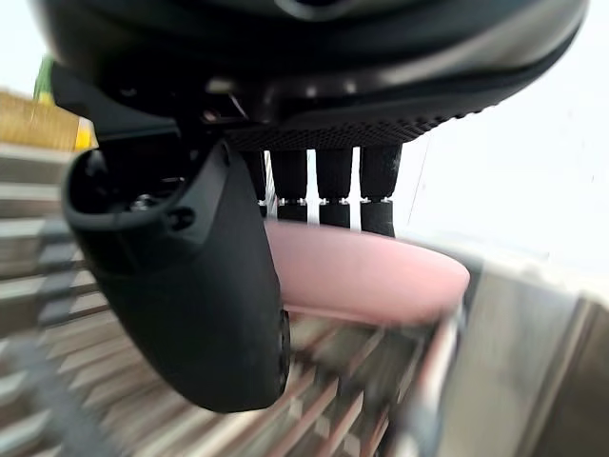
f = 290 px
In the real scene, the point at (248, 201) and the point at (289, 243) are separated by 2.8 centimetres, point to point.
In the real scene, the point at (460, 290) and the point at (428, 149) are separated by 29.4 centimetres, point to point.
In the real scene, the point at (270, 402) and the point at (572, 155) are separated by 37.9 centimetres, point to point.
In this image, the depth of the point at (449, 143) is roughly 35.3 centimetres.
